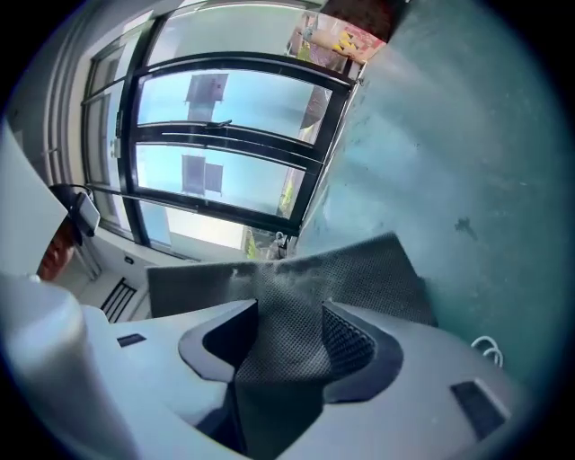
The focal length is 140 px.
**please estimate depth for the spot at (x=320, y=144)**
113 centimeters.

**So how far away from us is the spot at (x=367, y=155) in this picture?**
58 centimeters.

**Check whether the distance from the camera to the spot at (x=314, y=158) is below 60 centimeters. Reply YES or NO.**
NO.

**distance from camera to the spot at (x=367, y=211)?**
52 centimeters.

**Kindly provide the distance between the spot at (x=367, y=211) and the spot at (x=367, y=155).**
32 centimeters.

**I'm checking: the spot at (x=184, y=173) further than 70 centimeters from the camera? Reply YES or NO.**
YES.

